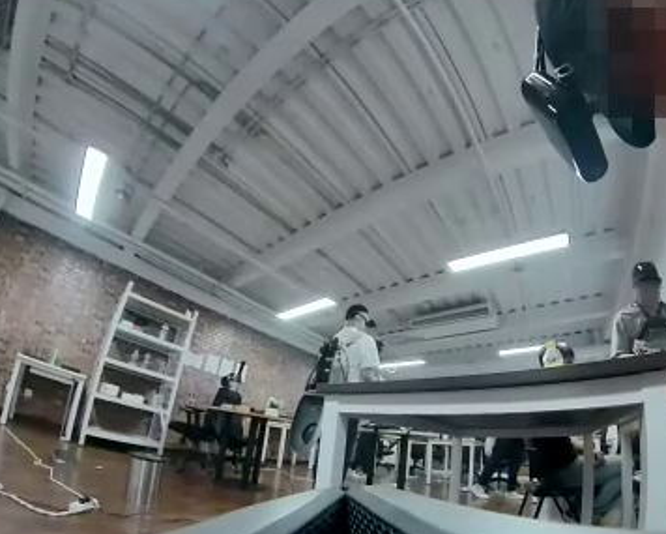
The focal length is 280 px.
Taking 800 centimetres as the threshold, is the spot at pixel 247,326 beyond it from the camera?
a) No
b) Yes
a

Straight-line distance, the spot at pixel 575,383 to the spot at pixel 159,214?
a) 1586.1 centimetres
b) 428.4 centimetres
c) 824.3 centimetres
b

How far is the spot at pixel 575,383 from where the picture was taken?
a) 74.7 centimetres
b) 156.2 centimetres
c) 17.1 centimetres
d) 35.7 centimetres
d

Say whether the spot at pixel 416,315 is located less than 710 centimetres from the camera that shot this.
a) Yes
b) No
a

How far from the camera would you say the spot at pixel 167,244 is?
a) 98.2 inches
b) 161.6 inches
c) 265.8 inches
b

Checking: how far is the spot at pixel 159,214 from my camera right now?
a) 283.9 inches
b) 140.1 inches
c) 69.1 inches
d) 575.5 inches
b

